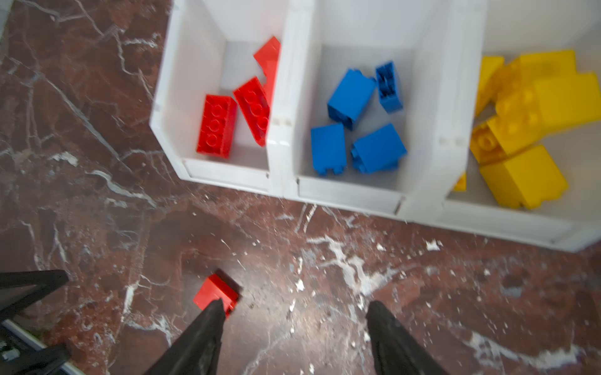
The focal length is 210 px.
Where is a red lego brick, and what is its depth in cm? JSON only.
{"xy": [218, 124], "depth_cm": 24.5}
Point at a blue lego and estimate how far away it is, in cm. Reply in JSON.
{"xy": [351, 97], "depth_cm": 20.2}
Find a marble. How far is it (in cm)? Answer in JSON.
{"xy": [497, 303], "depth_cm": 20.1}
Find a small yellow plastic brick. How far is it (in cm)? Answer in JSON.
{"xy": [524, 180], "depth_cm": 17.4}
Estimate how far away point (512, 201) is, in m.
0.186
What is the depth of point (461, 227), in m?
0.181
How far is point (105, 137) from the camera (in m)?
0.297
